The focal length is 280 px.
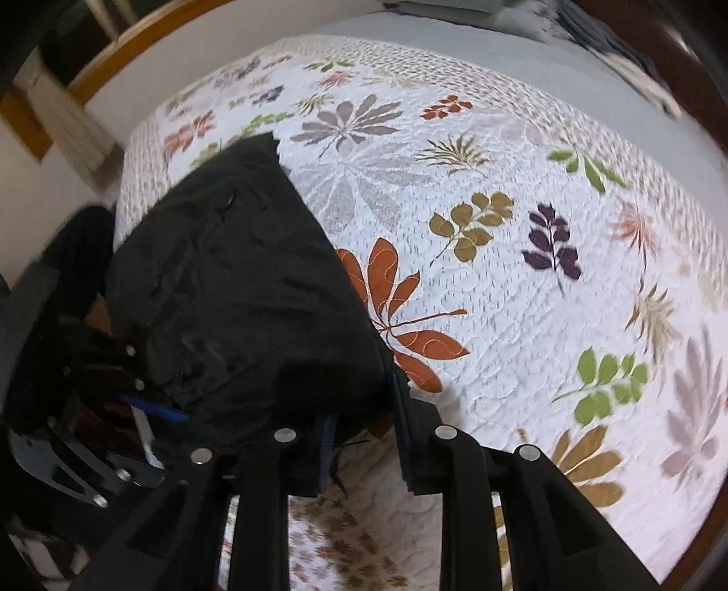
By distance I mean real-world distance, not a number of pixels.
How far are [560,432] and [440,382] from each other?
0.328 ft

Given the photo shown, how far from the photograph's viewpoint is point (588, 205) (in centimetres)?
21.4

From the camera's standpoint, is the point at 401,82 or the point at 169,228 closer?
the point at 169,228

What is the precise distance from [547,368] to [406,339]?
10.9 centimetres

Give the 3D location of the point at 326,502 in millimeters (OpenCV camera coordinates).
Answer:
(-26, 141, 166)

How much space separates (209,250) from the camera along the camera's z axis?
16.3cm

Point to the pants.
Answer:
(237,291)

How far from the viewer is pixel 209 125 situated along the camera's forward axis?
17.24 inches

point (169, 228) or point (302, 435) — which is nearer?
point (302, 435)

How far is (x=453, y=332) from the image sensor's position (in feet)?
0.644

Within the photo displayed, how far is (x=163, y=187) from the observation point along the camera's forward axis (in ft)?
1.231

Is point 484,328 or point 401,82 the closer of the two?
point 484,328

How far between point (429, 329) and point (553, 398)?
10.8 cm

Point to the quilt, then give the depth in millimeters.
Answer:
[500, 254], 212 millimeters

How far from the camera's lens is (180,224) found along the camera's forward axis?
17.6 cm

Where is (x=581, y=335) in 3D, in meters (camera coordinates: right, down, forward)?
(0.168, 0.020, 0.166)

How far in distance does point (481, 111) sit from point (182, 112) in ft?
2.509

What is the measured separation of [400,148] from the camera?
0.987 ft

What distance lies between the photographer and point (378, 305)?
0.219 m
